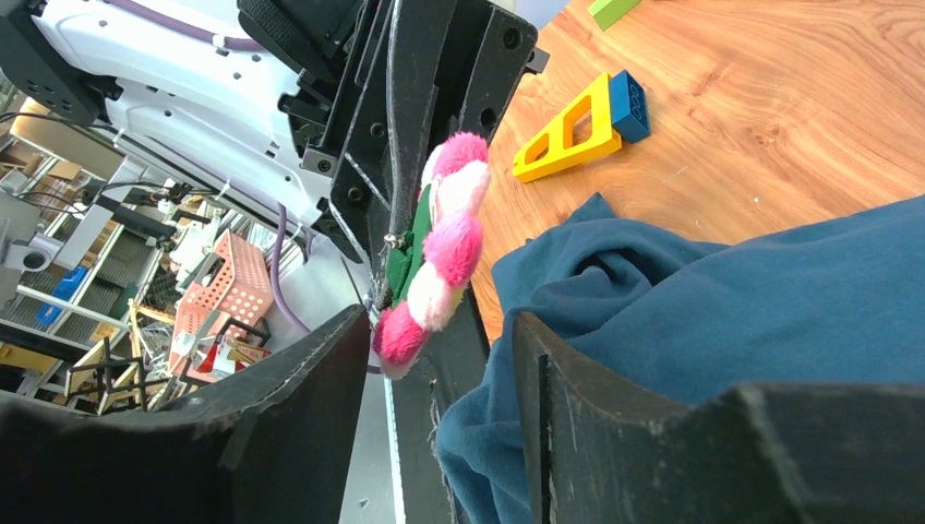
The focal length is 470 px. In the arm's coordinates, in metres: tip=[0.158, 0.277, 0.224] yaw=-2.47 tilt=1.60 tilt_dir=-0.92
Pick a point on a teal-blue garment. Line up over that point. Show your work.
Teal-blue garment: pixel (791, 306)
Spot straight below the gripper: (685, 474)
Error right in the image ≈ 0.088 m
Error up in the image ≈ 0.024 m
Image right, in the arm's axes = (cos(yaw), sin(yaw)) = (cos(-2.47), sin(-2.47)) = (-0.783, -0.622)
Image up, in the arm's axes = (-sin(yaw), cos(yaw)) = (0.622, -0.783)
Move = error right × image right + error up × image up = 0.088 × (-0.783, -0.622) + 0.024 × (0.622, -0.783) = (-0.054, -0.074) m
Target = tip + move = (0.158, 0.277) + (-0.054, -0.074) = (0.104, 0.203) m
Distance to move = √((-0.054)² + (-0.074)²) = 0.092 m
Lined up already (within 0.02 m)? 0.092 ≥ 0.02, so no
